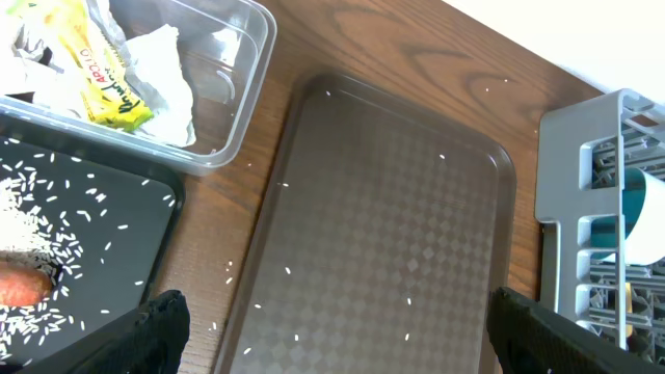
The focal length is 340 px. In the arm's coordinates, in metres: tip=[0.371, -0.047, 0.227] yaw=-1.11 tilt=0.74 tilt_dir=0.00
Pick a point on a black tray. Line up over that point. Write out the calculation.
Black tray: at (105, 290)
Going straight down, the gripper lands at: (236, 269)
Offset right in the picture ≈ -0.101 m
Offset up in the picture ≈ -0.016 m
Picture right, in the arm's axes = (cos(yaw), sin(yaw)) = (cos(-1.11), sin(-1.11)) = (0.445, -0.896)
Picture up, in the arm's axes = (-sin(yaw), cos(yaw)) = (0.896, 0.445)
Move = offset right × picture right + offset up × picture up = -0.101 × (0.445, -0.896) + (-0.016) × (0.896, 0.445) = (-0.059, 0.083) m
Target = tip + move = (0.371, -0.047) + (-0.059, 0.083) = (0.312, 0.036) m
Length of the move = √((-0.059)² + 0.083²) = 0.102 m
Lined up before the move (within 0.02 m)? 0.102 ≥ 0.02, so no
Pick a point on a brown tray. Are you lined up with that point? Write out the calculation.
Brown tray: at (379, 254)
Going straight down, the gripper lands at: (236, 269)
Offset right in the picture ≈ 0.146 m
Offset up in the picture ≈ 0.015 m
Picture right, in the arm's axes = (cos(yaw), sin(yaw)) = (cos(-1.11), sin(-1.11)) = (0.445, -0.896)
Picture up, in the arm's axes = (-sin(yaw), cos(yaw)) = (0.896, 0.445)
Move = offset right × picture right + offset up × picture up = 0.146 × (0.445, -0.896) + 0.015 × (0.896, 0.445) = (0.078, -0.124) m
Target = tip + move = (0.371, -0.047) + (0.078, -0.124) = (0.449, -0.171) m
Length of the move = √(0.078² + (-0.124)²) = 0.146 m
Lined up (within 0.02 m)? 0.146 ≥ 0.02, so no
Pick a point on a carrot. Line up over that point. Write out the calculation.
Carrot: at (24, 282)
Going straight down, the gripper lands at: (236, 269)
Offset right in the picture ≈ -0.144 m
Offset up in the picture ≈ -0.007 m
Picture right, in the arm's axes = (cos(yaw), sin(yaw)) = (cos(-1.11), sin(-1.11)) = (0.445, -0.896)
Picture up, in the arm's axes = (-sin(yaw), cos(yaw)) = (0.896, 0.445)
Move = offset right × picture right + offset up × picture up = -0.144 × (0.445, -0.896) + (-0.007) × (0.896, 0.445) = (-0.070, 0.126) m
Target = tip + move = (0.371, -0.047) + (-0.070, 0.126) = (0.301, 0.079) m
Length of the move = √((-0.070)² + 0.126²) = 0.144 m
Lined up before the move (within 0.02 m)? 0.144 ≥ 0.02, so no
